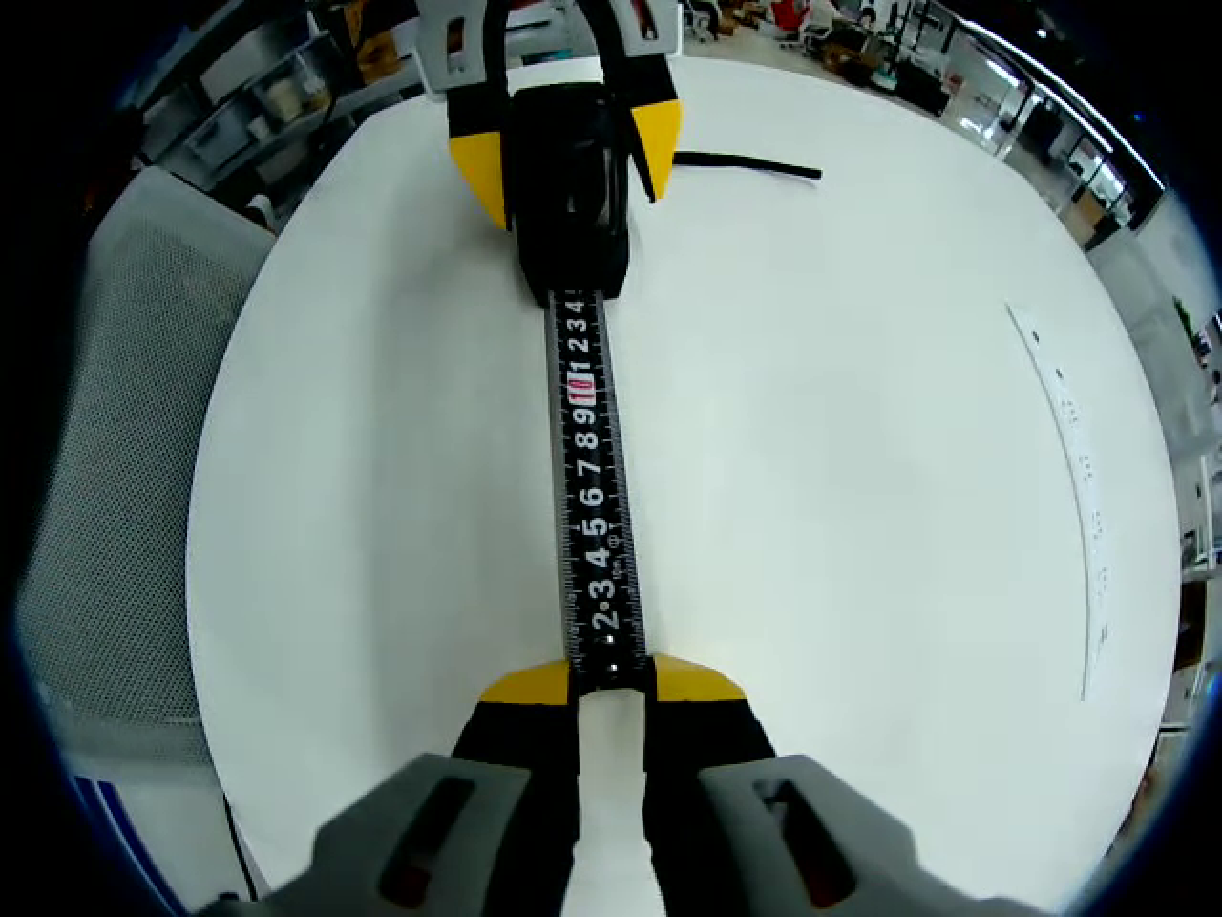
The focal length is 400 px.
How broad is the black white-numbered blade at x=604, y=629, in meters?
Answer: 0.021 meters
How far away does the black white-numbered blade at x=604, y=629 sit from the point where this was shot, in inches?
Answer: 4.4 inches
